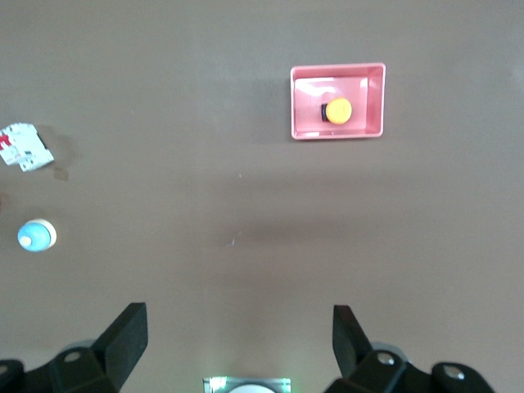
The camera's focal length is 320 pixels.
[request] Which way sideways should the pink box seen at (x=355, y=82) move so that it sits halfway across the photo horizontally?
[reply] Left
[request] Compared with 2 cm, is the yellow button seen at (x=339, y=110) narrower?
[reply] No
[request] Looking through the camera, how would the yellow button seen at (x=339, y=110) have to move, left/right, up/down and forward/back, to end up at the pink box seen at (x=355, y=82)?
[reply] 4.4 cm to the right, 6.6 cm up, 6.2 cm forward
